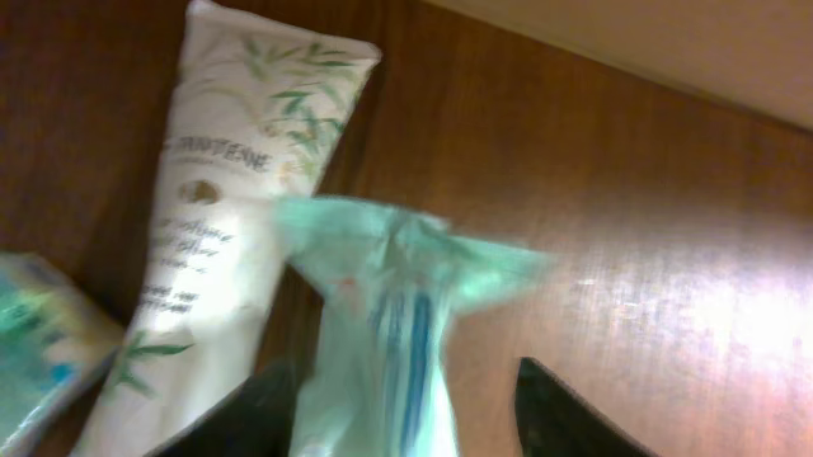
how to center the jaws on the white Pantene tube located at <272, 75>? left or right, up or down, how much
Answer: Jog 49mm left and 59mm up.
How far from the tips of my gripper is the teal packet located at <402, 274>?
Answer: It measures 69mm.
